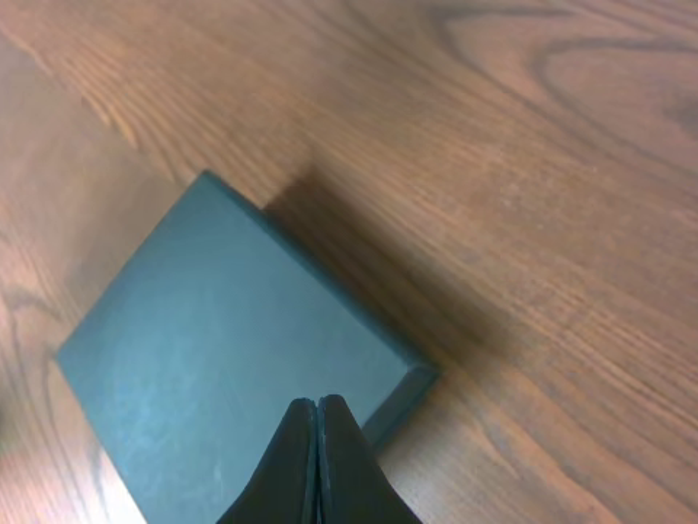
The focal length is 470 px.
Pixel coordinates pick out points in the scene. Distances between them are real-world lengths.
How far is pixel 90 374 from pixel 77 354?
22mm

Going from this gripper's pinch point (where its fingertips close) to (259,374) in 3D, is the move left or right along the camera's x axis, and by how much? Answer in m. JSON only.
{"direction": "left", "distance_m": 0.044}

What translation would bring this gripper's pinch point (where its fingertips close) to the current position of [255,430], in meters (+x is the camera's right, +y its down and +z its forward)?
(-0.045, 0.061, 0.169)

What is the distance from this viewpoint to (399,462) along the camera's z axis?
12.39 inches

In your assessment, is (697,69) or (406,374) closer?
(406,374)

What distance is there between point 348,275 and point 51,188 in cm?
38.7

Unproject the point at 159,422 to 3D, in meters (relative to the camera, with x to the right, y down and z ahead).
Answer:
(-0.120, 0.101, 0.288)

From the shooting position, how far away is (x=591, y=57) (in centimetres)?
34.6

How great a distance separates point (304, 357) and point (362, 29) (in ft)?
1.01

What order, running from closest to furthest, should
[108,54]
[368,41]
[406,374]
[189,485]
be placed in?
[406,374] < [189,485] < [368,41] < [108,54]

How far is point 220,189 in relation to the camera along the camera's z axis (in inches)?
12.66

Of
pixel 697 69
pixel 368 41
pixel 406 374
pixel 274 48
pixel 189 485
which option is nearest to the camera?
pixel 406 374

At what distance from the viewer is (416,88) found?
0.39 meters

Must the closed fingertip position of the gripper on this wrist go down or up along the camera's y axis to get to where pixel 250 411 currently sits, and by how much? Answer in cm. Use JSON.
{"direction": "down", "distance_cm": 5.1}

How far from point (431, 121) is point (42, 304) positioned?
0.43 m

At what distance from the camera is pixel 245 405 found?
27.0cm

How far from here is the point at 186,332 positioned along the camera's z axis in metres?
0.30

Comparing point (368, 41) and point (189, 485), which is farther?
point (368, 41)

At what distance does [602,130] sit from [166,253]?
1.015 ft

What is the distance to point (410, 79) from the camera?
39.2 cm

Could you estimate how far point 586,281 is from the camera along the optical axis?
12.11 inches

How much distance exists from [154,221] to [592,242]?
370 mm

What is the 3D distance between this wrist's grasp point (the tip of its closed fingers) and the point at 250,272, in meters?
0.21

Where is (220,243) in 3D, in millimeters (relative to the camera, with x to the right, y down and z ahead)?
(-86, -12, 307)

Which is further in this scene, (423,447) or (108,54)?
(108,54)

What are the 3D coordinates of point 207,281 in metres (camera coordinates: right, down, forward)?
(-0.093, 0.013, 0.303)

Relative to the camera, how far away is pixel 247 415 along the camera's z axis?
26.8cm
